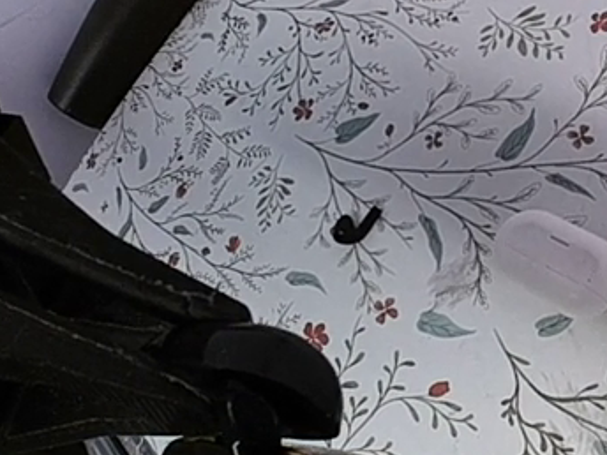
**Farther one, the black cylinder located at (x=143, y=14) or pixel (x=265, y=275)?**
the black cylinder located at (x=143, y=14)

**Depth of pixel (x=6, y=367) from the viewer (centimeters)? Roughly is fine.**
about 10 centimeters

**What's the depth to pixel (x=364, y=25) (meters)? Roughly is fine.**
about 0.42 meters

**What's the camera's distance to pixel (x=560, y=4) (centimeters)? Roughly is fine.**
about 33 centimeters

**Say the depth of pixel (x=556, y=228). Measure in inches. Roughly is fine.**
about 10 inches

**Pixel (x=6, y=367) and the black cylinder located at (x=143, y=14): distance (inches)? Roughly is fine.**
about 20 inches

